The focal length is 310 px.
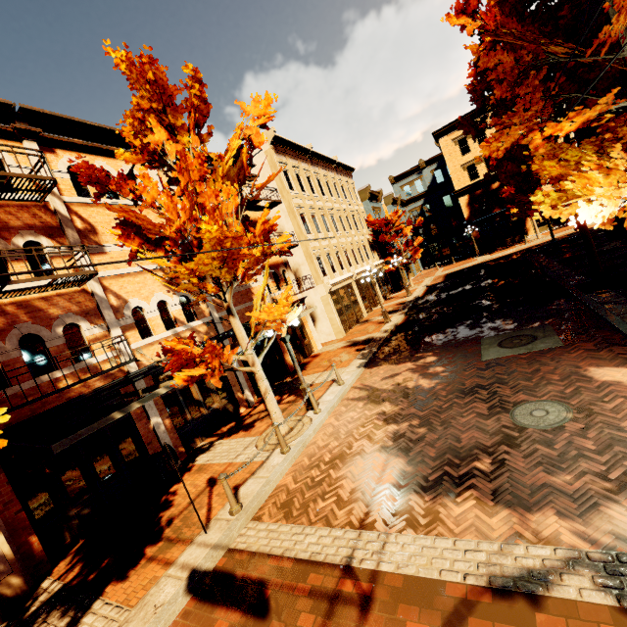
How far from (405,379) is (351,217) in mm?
21134

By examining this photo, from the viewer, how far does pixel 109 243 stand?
10.6m

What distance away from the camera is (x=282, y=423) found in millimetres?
9406

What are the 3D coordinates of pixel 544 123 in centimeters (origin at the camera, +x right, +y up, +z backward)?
(438, 360, -595)

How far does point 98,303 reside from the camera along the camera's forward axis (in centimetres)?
962

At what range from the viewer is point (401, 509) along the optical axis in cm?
521

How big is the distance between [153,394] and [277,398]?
6.49 metres

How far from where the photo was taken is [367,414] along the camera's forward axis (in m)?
8.95

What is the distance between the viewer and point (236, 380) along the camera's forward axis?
1348 centimetres

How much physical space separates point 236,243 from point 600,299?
457 inches

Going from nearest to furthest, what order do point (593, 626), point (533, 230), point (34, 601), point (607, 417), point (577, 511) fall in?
point (593, 626) < point (577, 511) < point (607, 417) < point (34, 601) < point (533, 230)

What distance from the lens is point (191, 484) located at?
870 centimetres

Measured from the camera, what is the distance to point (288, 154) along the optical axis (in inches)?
840

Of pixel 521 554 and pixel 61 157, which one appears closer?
pixel 521 554

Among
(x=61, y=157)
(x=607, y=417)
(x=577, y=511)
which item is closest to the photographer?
(x=577, y=511)

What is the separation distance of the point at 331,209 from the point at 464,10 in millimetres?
15480

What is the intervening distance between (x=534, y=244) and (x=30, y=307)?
35537 millimetres

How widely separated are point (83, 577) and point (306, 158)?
24520 mm

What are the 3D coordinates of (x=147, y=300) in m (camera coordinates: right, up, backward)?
(-5.90, 0.47, -11.14)

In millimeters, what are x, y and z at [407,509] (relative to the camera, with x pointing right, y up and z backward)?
(1542, -3238, -5168)

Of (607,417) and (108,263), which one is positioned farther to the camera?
(607,417)

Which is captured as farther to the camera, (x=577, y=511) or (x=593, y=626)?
(x=577, y=511)

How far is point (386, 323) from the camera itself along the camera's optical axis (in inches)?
762
